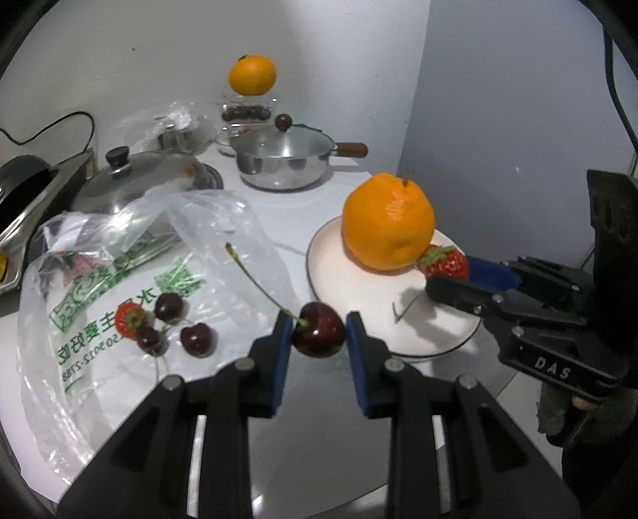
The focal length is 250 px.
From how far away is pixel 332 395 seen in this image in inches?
6.54

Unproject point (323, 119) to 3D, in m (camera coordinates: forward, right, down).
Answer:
(0.615, 0.014, -0.395)

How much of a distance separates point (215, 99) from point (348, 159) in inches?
14.12

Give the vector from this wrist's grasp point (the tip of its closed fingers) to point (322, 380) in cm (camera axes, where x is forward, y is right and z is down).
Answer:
(4.4, 0.3, 6.0)

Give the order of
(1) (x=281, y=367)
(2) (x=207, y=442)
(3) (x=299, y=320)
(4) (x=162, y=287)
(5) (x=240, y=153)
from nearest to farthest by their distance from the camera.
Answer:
(2) (x=207, y=442), (1) (x=281, y=367), (3) (x=299, y=320), (4) (x=162, y=287), (5) (x=240, y=153)

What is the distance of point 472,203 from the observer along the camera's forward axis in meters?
0.41

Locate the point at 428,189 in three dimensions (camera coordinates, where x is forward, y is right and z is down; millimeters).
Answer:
(502, 250, -156)

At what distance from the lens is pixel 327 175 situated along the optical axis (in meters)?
0.42

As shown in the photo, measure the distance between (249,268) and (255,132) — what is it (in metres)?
0.29

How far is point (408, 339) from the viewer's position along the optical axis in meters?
0.19

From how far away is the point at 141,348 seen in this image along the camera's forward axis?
0.490 feet

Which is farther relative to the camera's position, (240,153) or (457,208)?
(457,208)

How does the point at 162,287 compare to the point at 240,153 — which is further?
the point at 240,153

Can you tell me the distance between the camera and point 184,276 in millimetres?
226

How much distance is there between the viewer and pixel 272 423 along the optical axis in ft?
0.47

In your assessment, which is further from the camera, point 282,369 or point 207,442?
point 282,369

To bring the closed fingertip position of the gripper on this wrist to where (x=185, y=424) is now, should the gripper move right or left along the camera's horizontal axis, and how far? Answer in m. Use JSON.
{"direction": "left", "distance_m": 0.041}

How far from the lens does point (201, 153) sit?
1.563ft

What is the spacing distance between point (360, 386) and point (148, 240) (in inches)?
10.15

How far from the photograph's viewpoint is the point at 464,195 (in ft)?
1.37

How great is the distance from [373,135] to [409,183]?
1.980 feet

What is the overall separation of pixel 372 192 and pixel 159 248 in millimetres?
235

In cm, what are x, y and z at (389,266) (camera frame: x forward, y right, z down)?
(22.4, 6.7, 0.7)

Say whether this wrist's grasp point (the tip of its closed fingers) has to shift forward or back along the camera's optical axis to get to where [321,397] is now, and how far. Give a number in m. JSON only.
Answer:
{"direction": "forward", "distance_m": 0.034}

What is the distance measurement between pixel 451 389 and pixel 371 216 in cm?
15.9

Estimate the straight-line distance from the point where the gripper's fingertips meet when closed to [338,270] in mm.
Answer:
119

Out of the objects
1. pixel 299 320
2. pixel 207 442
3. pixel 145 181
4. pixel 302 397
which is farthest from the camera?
pixel 145 181
